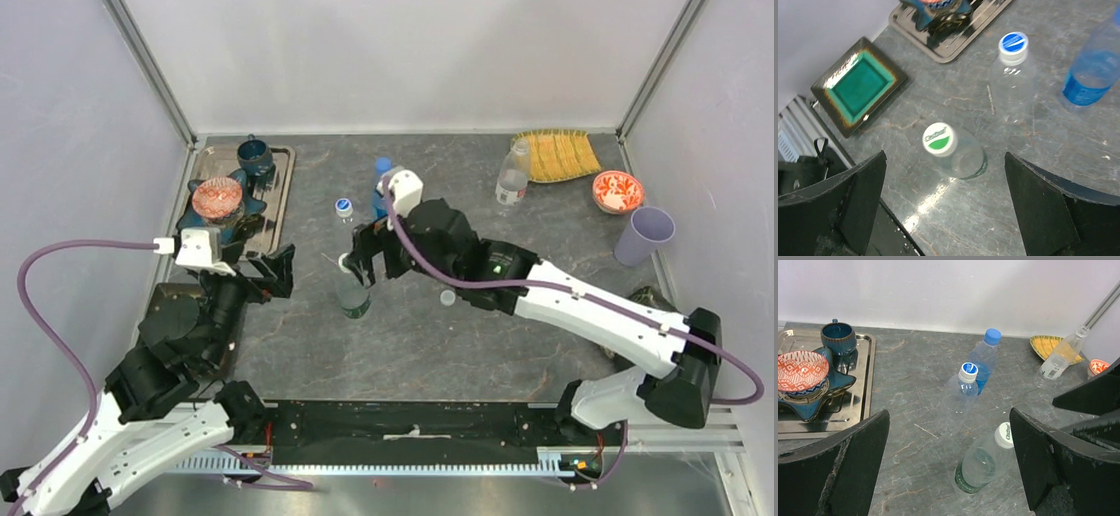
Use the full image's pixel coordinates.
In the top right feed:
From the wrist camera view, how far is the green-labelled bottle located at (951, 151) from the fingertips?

56mm

